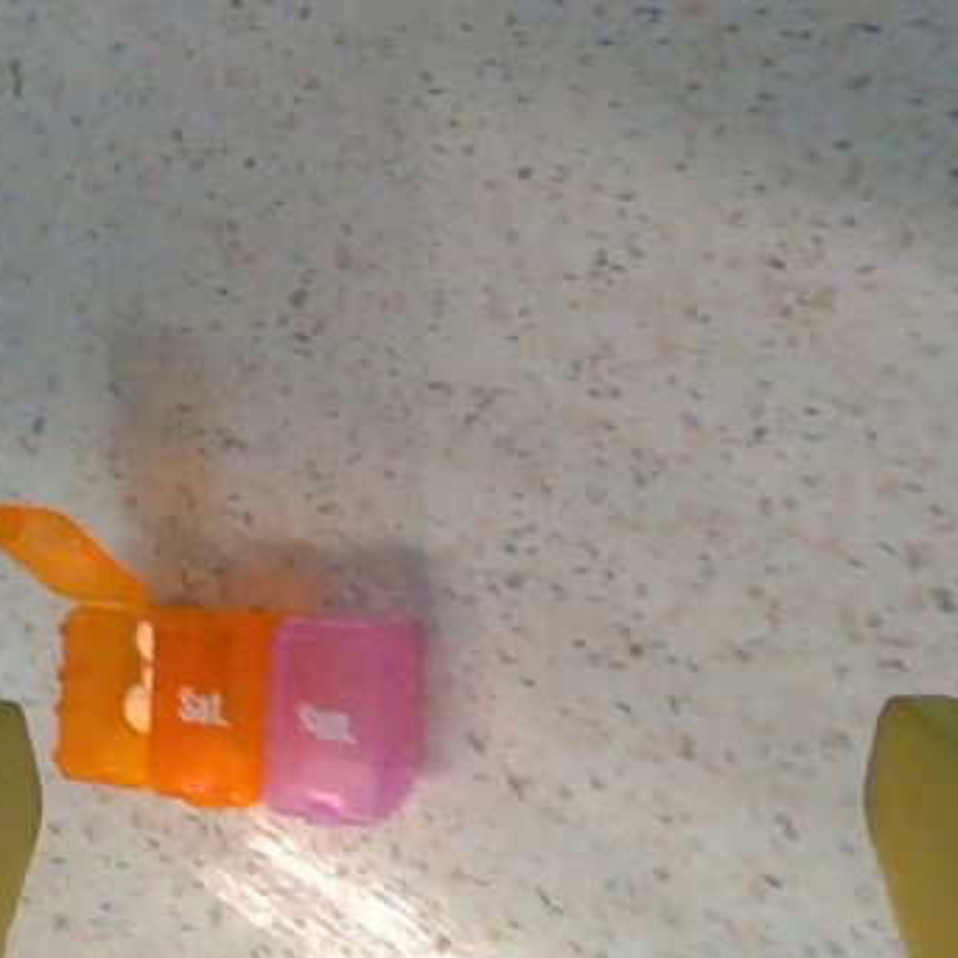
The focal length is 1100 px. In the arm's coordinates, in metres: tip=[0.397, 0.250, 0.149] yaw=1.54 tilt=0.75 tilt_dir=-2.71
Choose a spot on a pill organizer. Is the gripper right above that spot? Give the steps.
Pill organizer: pixel (208, 707)
Spot straight below the gripper: (717, 647)
Offset right in the image ~ -0.105 m
Offset up in the image ~ -0.013 m
Image right, in the arm's axes = (cos(yaw), sin(yaw)) = (cos(1.54), sin(1.54)) = (0.031, 1.000)
Image up, in the arm's axes = (-sin(yaw), cos(yaw)) = (-1.000, 0.031)
Move = offset right * image right + offset up * image up = -0.105 * (0.031, 1.000) + (-0.013) * (-1.000, 0.031) = (0.010, -0.105) m
New position = tip + move = (0.397, 0.250) + (0.010, -0.105) = (0.407, 0.145) m
Length of the move = sqrt(0.010**2 + (-0.105)**2) = 0.105 m
Lined up (within 0.02 m)? 0.105 >= 0.02, so no
